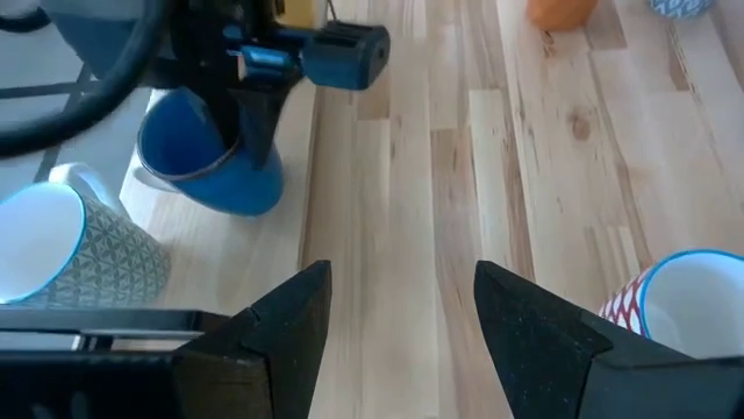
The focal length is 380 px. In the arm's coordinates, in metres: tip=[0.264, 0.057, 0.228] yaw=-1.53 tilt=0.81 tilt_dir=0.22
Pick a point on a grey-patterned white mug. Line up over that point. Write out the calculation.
Grey-patterned white mug: at (70, 251)
Where the gripper would land: (439, 352)
Offset right in the image ≈ -0.226 m
Offset up in the image ≈ 0.050 m
Image right, in the arm's axes = (cos(yaw), sin(yaw)) = (cos(-1.53), sin(-1.53)) = (0.041, -0.999)
Image up, in the arm's axes = (-sin(yaw), cos(yaw)) = (0.999, 0.041)
Move = offset right × image right + offset up × image up = -0.226 × (0.041, -0.999) + 0.050 × (0.999, 0.041) = (0.041, 0.228) m
Goal = tip + move = (0.264, 0.057) + (0.041, 0.228) = (0.305, 0.285) m
Length of the move = √(0.041² + 0.228²) = 0.232 m
Lined up before the move (within 0.02 m)? 0.232 ≥ 0.02, so no
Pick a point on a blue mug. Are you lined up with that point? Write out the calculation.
Blue mug: at (215, 163)
Where the gripper would land: (439, 352)
Offset right in the image ≈ -0.136 m
Offset up in the image ≈ 0.109 m
Image right, in the arm's axes = (cos(yaw), sin(yaw)) = (cos(-1.53), sin(-1.53)) = (0.041, -0.999)
Image up, in the arm's axes = (-sin(yaw), cos(yaw)) = (0.999, 0.041)
Move = offset right × image right + offset up × image up = -0.136 × (0.041, -0.999) + 0.109 × (0.999, 0.041) = (0.103, 0.140) m
Goal = tip + move = (0.264, 0.057) + (0.103, 0.140) = (0.367, 0.197) m
Length of the move = √(0.103² + 0.140²) = 0.174 m
Lined up (within 0.02 m)? 0.174 ≥ 0.02, so no
